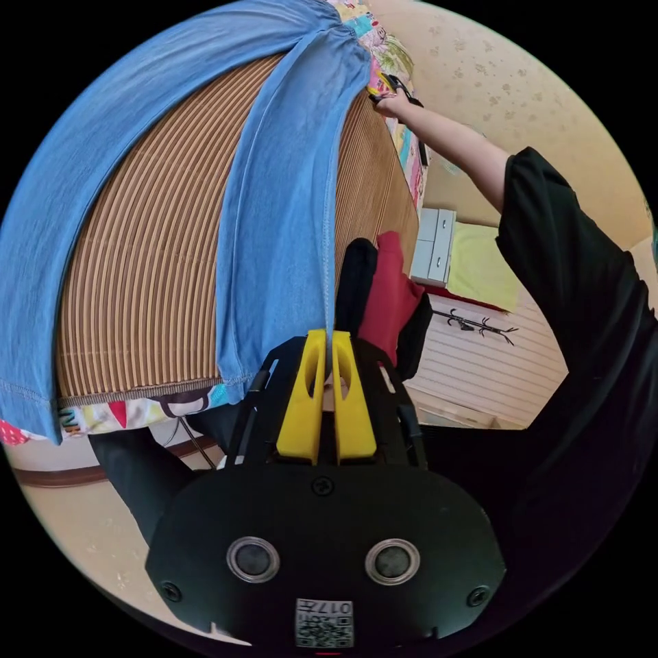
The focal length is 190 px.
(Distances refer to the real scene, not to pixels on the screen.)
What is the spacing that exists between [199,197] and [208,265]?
0.208 feet

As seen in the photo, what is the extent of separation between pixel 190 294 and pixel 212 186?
0.10 metres

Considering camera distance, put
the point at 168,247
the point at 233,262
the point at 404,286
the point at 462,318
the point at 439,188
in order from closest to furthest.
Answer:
1. the point at 168,247
2. the point at 233,262
3. the point at 404,286
4. the point at 439,188
5. the point at 462,318

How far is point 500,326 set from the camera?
1578mm

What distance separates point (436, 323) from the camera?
1.97 m

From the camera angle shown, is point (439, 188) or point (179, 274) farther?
point (439, 188)

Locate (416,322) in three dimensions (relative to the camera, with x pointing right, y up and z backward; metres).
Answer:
(0.214, 0.035, -0.466)

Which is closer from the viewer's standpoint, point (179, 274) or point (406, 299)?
point (179, 274)

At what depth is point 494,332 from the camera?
1618 millimetres

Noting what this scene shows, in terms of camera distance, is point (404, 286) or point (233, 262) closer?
point (233, 262)

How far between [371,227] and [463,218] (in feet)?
6.39

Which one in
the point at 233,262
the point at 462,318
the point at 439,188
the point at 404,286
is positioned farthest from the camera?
the point at 462,318

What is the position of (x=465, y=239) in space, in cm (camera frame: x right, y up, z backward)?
(131.9, 96.1, -151.2)

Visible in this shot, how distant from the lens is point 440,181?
1145mm

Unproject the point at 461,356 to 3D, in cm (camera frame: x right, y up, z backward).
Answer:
(144.2, -23.0, -187.0)

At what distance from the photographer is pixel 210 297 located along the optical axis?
0.515 ft

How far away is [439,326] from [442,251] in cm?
82.9

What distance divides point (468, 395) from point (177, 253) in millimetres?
2563

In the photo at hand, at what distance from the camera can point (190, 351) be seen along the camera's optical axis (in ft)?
0.49

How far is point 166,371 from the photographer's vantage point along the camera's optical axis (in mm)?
133

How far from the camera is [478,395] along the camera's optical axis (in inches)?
70.99

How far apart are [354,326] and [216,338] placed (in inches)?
10.35

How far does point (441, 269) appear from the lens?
1527mm
